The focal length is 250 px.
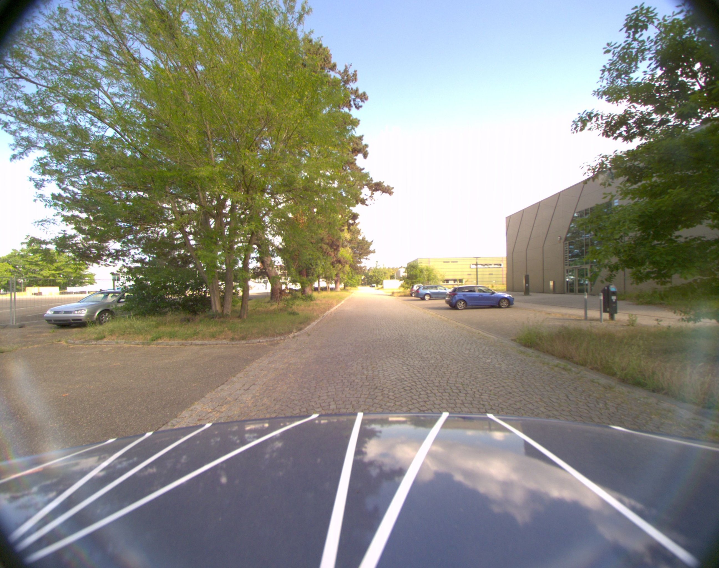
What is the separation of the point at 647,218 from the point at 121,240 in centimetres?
1388

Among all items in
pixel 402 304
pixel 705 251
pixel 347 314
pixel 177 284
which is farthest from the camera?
pixel 402 304

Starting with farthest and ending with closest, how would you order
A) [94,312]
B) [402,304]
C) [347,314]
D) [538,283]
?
[538,283]
[402,304]
[347,314]
[94,312]

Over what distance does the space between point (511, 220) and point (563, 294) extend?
12467mm

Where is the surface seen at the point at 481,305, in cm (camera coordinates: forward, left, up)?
(1529, -729, -113)

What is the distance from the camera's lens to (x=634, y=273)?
18.0 ft

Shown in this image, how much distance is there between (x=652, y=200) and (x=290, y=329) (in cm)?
955

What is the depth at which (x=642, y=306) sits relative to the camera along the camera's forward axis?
44.0ft

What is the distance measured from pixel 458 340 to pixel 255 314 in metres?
10.6

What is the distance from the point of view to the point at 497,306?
15.2m

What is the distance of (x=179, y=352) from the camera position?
673 cm

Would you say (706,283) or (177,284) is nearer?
(706,283)

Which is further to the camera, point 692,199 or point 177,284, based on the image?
point 177,284

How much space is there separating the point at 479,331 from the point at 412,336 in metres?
2.96

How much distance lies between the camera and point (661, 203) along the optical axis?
451 cm

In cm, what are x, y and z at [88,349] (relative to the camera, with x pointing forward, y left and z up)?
(695, 750, -172)

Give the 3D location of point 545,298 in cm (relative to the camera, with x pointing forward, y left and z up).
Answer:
(2149, -1568, -94)

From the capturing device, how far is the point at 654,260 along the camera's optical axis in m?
4.31

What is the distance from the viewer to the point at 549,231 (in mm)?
25822

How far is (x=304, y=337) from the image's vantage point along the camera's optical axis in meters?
8.55

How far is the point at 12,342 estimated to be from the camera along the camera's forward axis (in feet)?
26.6

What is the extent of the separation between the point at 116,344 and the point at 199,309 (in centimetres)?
317
